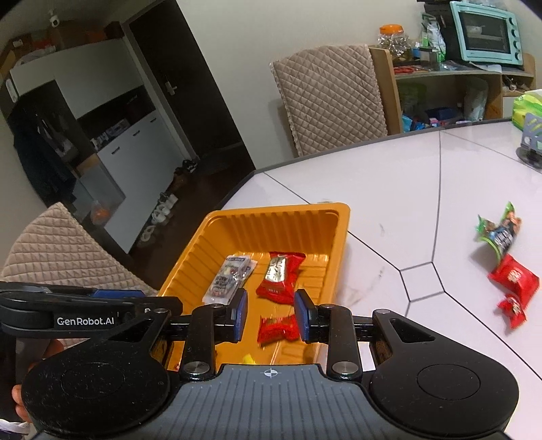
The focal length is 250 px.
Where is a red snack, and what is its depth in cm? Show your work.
Position in the image: (277, 284)
Edge pixels: (273, 301), (286, 252)
Size in pixels = √((286 − 273)² + (301 − 252)²) = 51 px
True size ≈ 6.2 cm
Distance from the camera = focal length × true size ÷ size in pixels = 250 × 6.2 ÷ 51 = 30.4 cm
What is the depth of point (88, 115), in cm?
161.1
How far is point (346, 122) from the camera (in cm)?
101.3
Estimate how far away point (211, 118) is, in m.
2.72
